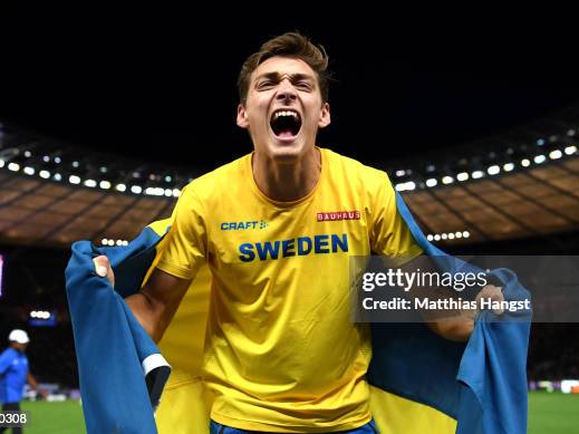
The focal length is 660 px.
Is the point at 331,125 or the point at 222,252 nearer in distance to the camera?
the point at 222,252

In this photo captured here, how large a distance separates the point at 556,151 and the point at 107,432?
21630mm

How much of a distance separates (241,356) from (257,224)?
0.57m

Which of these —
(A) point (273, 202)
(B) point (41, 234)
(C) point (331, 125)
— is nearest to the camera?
(A) point (273, 202)

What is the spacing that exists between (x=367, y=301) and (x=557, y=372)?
104ft

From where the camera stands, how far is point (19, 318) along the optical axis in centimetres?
3272

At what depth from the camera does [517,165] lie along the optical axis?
2299cm

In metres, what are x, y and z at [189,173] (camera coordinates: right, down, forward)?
(-4.07, -1.76, 26.88)

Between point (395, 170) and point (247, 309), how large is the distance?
23.9 meters

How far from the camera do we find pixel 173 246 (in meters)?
2.91

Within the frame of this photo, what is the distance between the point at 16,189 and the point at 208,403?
2193 cm

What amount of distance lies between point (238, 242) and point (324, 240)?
0.37 meters

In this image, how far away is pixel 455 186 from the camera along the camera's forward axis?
82.5ft

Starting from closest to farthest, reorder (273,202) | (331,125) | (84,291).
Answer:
(84,291), (273,202), (331,125)

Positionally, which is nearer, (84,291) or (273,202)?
(84,291)

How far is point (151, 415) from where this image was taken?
2.40m

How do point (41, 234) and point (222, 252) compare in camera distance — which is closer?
point (222, 252)

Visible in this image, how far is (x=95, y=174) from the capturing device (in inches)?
960

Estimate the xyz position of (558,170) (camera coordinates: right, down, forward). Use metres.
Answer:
(9.00, -1.57, 22.23)

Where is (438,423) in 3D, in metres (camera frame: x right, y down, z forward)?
(0.70, 0.97, 3.12)

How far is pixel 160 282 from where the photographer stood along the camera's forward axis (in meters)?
2.90

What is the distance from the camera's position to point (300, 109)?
2.97 m

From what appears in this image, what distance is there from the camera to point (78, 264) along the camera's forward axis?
8.14 feet
